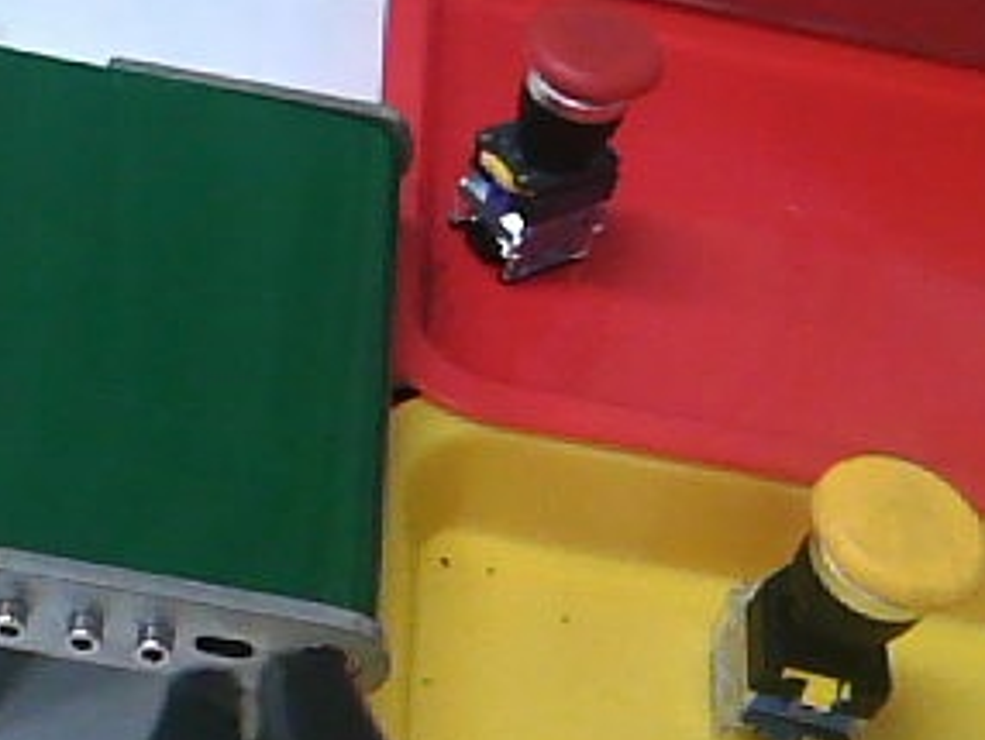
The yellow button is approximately 3.5cm in width.
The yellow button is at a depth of 35.5cm.
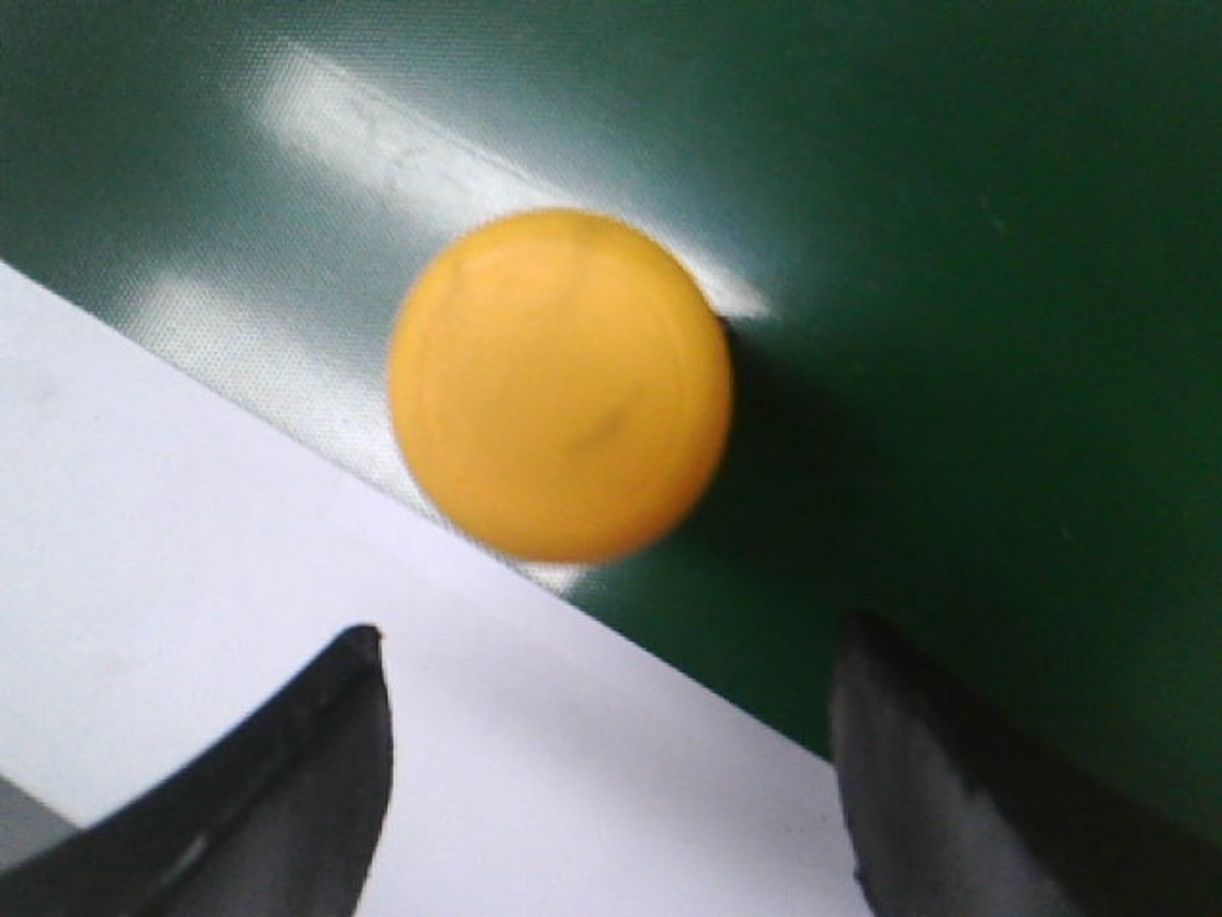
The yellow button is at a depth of 9.5cm.
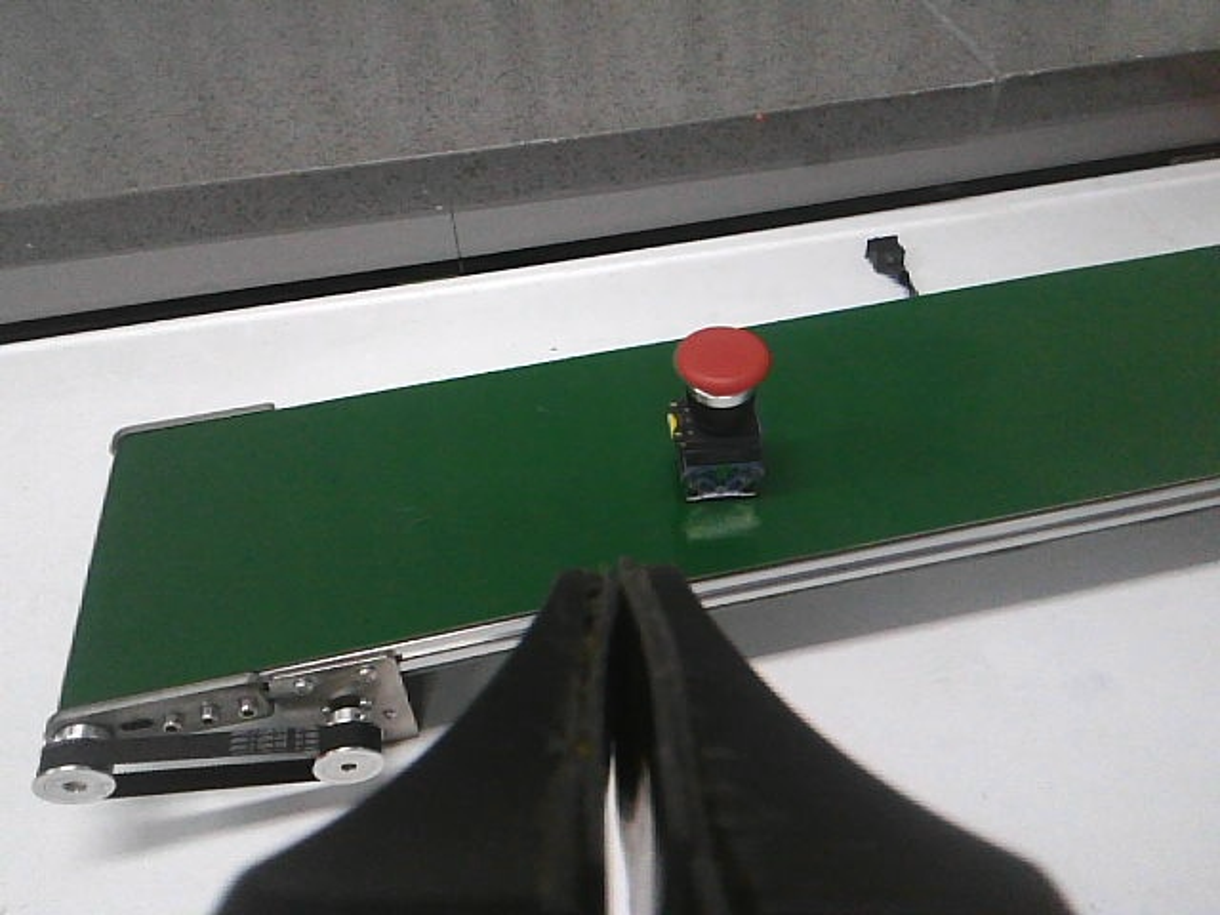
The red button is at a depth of 37.0cm.
